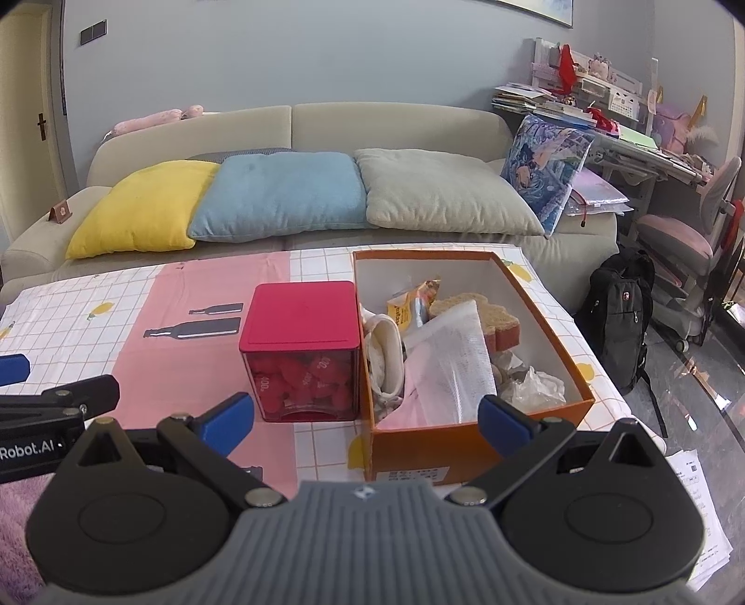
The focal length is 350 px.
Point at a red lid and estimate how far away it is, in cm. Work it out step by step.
Position in the image: (298, 316)
Opposite edges: (247, 318), (358, 314)
Apparent span = sqrt((358 - 247)**2 + (318 - 314)**2) = 111 px
True span ~ 11.7 cm
Distance = focal length * true span / apparent span = 350 * 11.7 / 111 = 36.9 cm
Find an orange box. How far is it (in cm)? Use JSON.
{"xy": [443, 454], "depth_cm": 27.4}
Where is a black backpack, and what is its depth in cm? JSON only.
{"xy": [614, 316], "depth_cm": 78.9}
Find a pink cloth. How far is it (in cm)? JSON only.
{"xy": [164, 374], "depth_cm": 42.9}
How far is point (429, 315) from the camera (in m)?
0.435
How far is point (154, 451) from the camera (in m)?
0.077
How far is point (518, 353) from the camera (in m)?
0.416
